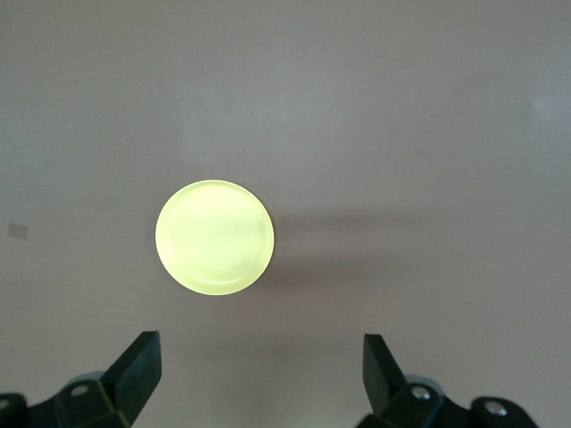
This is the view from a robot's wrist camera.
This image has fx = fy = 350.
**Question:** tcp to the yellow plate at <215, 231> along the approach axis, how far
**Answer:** 15.4 inches

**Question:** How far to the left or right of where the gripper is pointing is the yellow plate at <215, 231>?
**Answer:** 4.0 inches left

